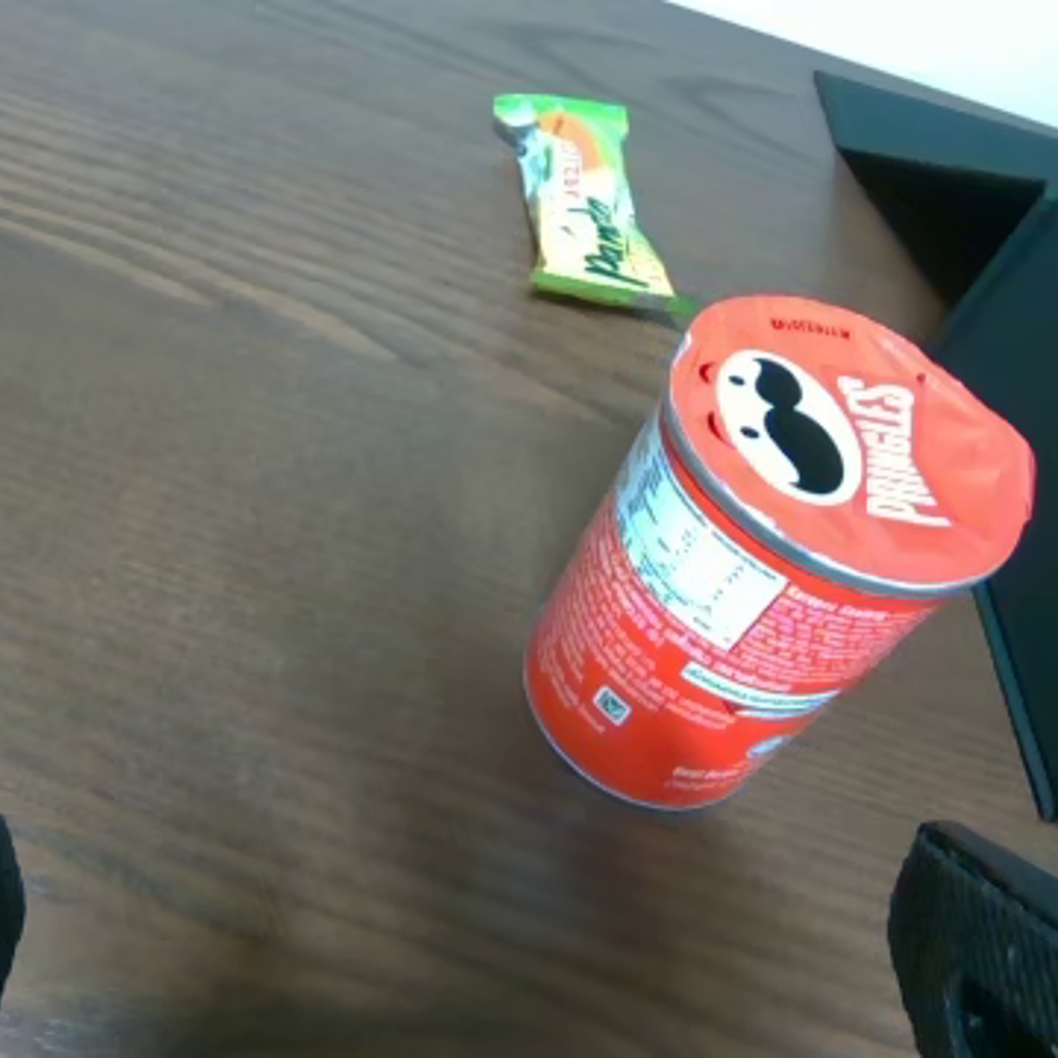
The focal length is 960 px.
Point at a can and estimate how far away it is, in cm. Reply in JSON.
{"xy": [818, 498], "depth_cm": 16.4}
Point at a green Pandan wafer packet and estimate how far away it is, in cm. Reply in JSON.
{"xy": [598, 263], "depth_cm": 32.8}
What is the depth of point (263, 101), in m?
0.38
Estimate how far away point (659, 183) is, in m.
0.41
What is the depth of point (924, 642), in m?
0.28
